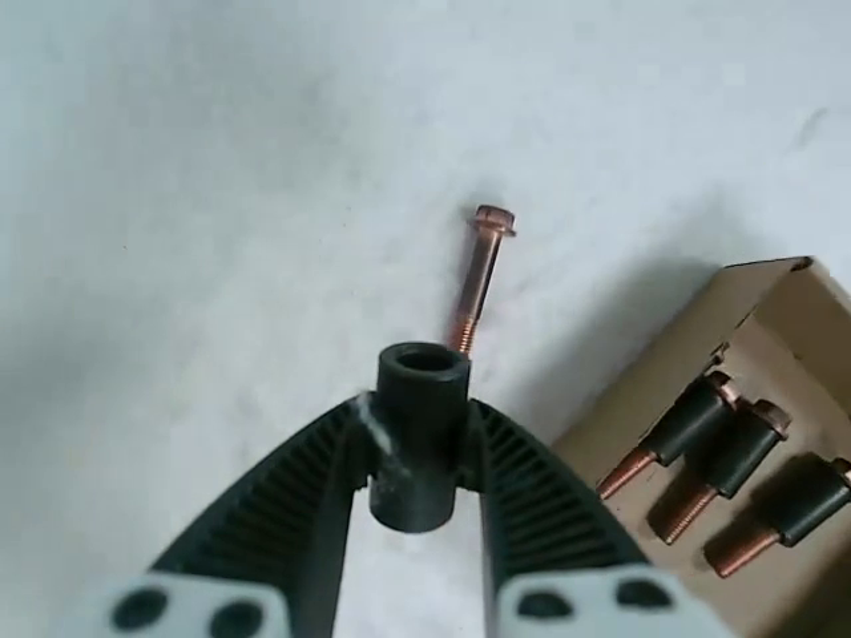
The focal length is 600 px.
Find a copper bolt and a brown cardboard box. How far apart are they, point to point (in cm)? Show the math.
Copper bolt: at (495, 222), depth ≈ 22.0 cm
Brown cardboard box: at (769, 322), depth ≈ 23.7 cm
Offset in the image plane ≈ 11.5 cm
Depth offset = 23.7 − 22.0 = 1.7 cm
Distance = √(offset in the image plane² + depth offset²) = √(11.5² + 1.7²) = 11.6 cm
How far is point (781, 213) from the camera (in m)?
0.245
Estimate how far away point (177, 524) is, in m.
0.223
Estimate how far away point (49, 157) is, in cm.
20.9
